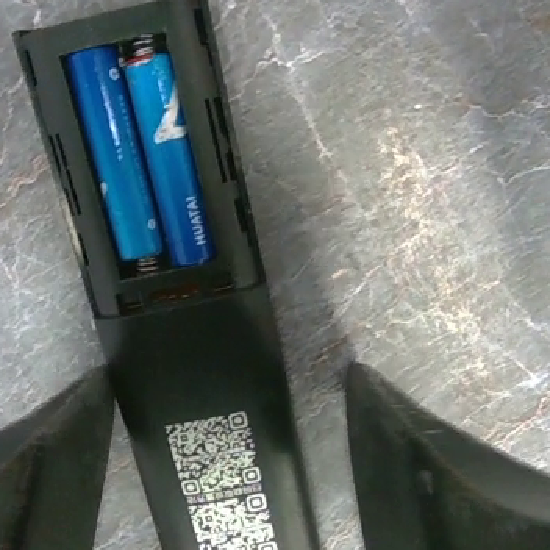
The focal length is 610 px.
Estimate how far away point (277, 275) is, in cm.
14.4
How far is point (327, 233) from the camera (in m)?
0.141
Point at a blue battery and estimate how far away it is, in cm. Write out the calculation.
Location: (94, 72)
Edge pixels: (88, 48), (149, 270)
Apparent size = sqrt((149 - 88)**2 + (270 - 48)**2) = 230 px
True size ~ 4.5 cm
Depth = focal length * true size / apparent size = 610 * 4.5 / 230 = 11.9 cm
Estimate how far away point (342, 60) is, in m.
0.130
